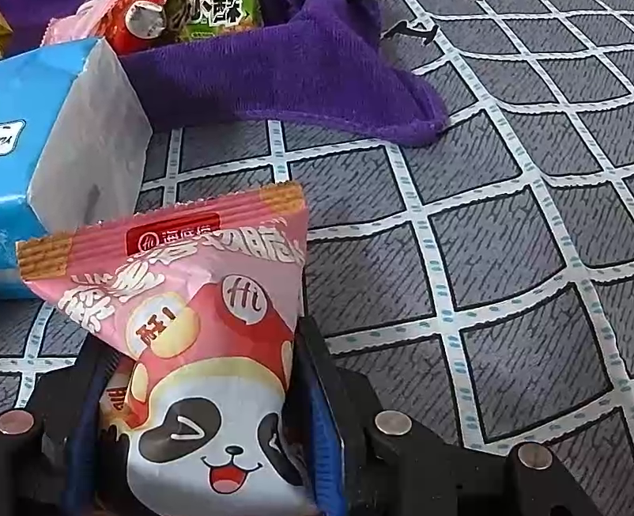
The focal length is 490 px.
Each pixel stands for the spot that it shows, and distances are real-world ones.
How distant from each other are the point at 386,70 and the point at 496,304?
93 mm

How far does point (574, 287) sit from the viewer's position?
128 mm

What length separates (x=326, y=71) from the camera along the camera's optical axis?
0.574 ft

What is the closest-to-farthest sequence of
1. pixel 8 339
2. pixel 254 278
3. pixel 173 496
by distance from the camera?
pixel 173 496, pixel 254 278, pixel 8 339

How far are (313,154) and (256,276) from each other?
91 millimetres

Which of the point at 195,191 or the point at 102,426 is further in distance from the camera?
the point at 195,191

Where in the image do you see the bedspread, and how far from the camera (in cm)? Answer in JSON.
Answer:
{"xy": [553, 301], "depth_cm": 12.9}

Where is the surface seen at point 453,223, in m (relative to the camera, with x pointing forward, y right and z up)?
(0.151, 0.044, 0.010)

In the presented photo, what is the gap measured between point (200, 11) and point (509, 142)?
153mm

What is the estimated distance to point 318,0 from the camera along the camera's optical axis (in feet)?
0.60

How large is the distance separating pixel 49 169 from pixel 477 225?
0.422ft

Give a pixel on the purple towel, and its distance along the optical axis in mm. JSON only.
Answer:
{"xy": [277, 72], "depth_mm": 177}

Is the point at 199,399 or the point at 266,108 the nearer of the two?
the point at 199,399

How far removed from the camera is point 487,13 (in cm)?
22.5

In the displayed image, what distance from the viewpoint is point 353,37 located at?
169 mm

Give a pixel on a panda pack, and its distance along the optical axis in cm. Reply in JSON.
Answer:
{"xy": [198, 381], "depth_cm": 8.4}

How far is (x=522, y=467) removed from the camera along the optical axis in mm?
74

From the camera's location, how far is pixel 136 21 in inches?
7.87

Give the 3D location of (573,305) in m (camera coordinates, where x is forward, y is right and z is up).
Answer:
(0.125, 0.074, -0.015)

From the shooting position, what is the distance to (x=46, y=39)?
207 mm
